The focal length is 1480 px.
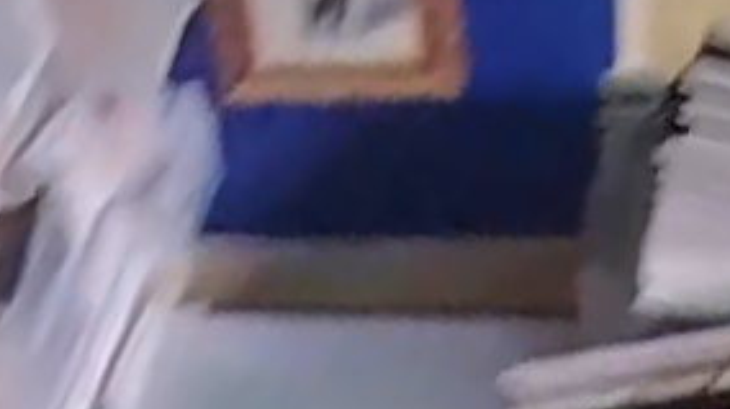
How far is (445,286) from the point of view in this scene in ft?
2.449

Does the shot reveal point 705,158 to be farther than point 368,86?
No

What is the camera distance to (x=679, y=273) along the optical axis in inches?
20.64

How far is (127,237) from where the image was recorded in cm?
64.9

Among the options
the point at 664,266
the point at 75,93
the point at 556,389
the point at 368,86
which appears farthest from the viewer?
the point at 368,86

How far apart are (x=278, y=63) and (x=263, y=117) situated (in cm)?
3.3

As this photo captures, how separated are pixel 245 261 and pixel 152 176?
86 millimetres

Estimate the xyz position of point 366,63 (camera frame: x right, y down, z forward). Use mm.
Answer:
(1, -69, 722)

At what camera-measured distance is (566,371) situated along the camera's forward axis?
0.479 meters

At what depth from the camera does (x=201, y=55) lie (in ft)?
2.379

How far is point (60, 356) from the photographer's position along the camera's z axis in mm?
558

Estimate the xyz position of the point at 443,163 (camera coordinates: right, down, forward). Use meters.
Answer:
(0.039, -0.021, 0.746)

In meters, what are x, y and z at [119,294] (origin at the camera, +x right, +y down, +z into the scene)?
(-0.104, 0.038, 0.632)

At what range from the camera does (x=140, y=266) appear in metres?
0.652

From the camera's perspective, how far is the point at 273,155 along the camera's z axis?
0.755 meters

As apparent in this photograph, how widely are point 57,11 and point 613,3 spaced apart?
25.7 centimetres

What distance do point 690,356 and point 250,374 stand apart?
26.9 cm

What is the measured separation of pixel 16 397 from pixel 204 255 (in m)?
0.233

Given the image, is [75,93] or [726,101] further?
[75,93]

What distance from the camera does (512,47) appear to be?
0.706 meters

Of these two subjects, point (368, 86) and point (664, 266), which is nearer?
point (664, 266)

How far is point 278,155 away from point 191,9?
108 millimetres

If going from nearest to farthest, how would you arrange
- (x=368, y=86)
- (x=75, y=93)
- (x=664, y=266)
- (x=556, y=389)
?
(x=556, y=389) < (x=664, y=266) < (x=75, y=93) < (x=368, y=86)
